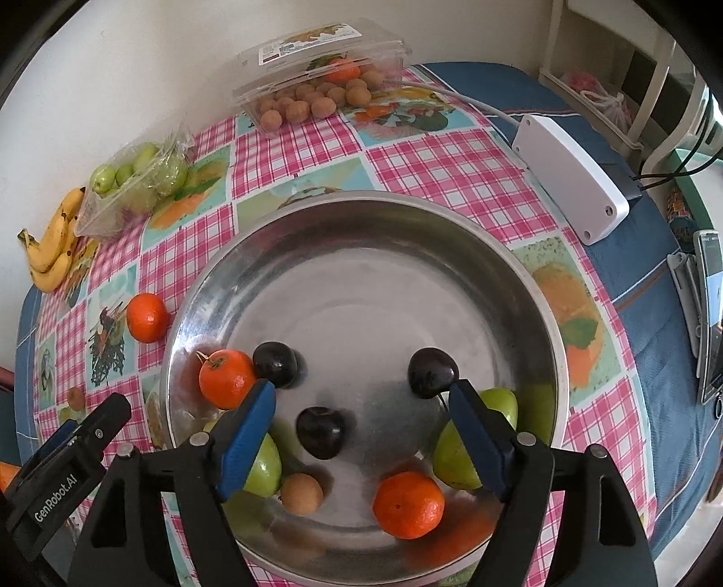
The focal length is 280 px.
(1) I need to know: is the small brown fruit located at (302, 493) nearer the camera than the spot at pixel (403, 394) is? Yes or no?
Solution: yes
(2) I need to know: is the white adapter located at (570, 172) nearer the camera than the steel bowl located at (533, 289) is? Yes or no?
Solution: no
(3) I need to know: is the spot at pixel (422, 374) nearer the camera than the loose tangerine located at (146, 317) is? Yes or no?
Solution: yes
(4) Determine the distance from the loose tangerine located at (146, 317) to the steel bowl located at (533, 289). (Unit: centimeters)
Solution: I'd say 25.2 centimeters.
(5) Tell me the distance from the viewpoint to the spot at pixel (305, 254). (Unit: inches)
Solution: Depth: 7.0 inches.
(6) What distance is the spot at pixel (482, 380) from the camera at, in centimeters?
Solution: It's about 14.4 centimeters away.
